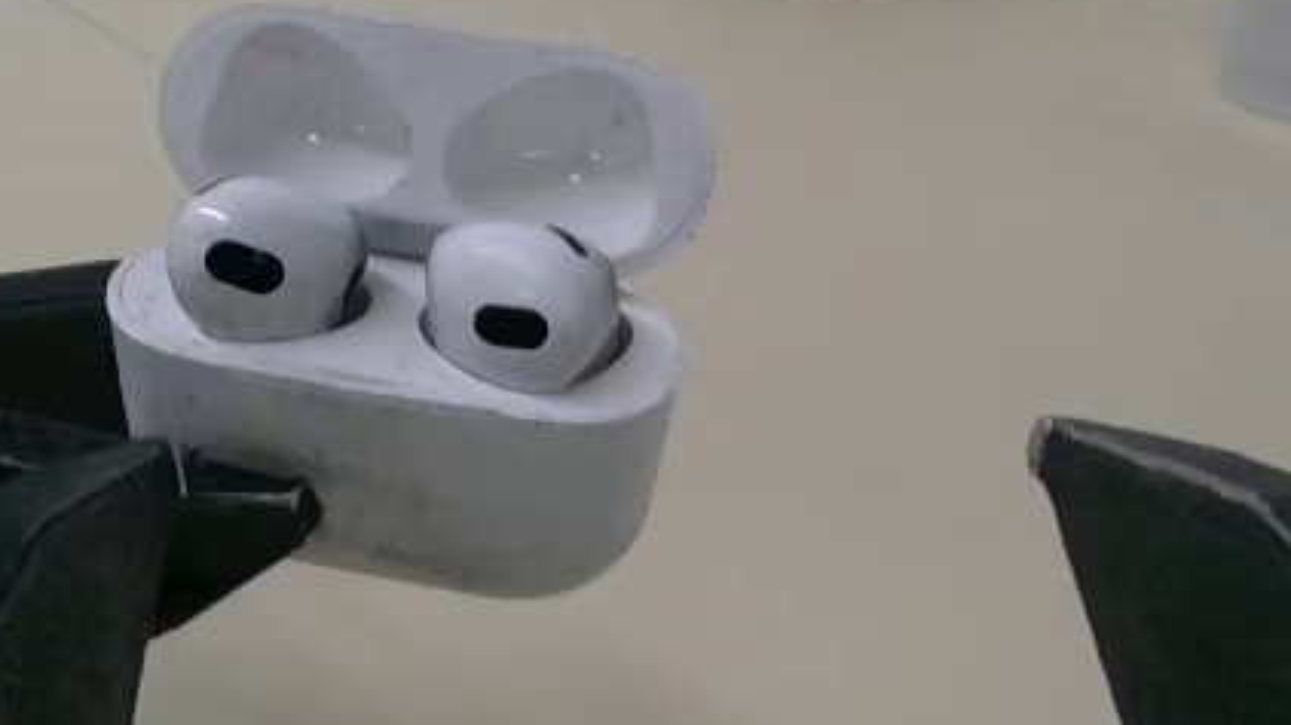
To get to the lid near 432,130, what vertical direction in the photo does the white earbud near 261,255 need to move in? Up
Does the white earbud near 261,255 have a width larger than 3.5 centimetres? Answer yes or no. No
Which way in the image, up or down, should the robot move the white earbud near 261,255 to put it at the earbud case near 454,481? Down
